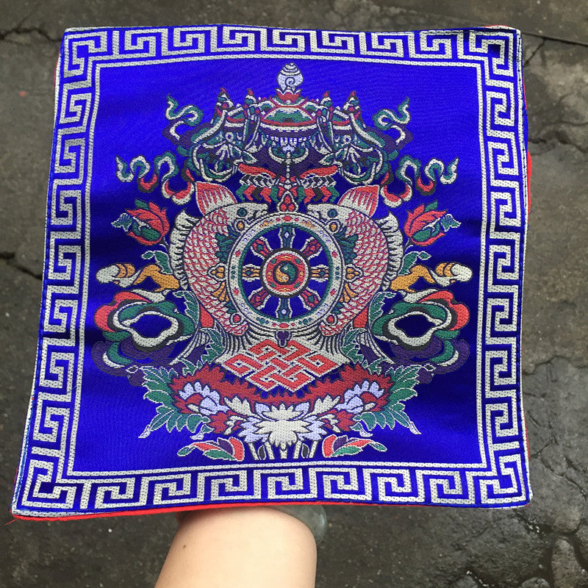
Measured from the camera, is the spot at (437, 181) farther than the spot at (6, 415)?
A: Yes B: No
B
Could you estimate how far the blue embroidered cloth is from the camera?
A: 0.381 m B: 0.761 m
A
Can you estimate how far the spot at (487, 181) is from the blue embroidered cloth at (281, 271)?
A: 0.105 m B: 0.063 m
A
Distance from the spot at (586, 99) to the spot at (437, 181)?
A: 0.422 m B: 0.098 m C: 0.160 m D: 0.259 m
C
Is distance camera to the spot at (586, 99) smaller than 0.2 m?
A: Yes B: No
B
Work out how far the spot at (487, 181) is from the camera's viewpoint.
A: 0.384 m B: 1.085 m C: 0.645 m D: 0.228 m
A
